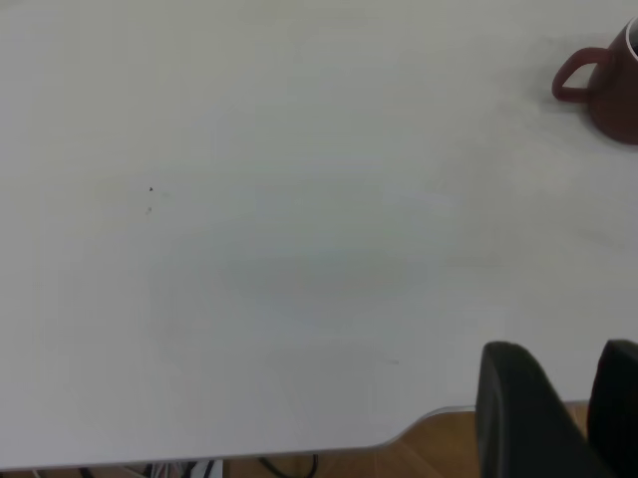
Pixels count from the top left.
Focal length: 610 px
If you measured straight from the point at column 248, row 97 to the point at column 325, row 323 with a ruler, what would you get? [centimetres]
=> About 25.1 centimetres.
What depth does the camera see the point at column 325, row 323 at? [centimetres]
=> About 49.8 centimetres.
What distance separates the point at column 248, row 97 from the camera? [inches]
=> About 24.0 inches.
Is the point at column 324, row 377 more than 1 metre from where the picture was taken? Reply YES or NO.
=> NO.
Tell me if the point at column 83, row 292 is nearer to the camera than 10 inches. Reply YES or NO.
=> NO.
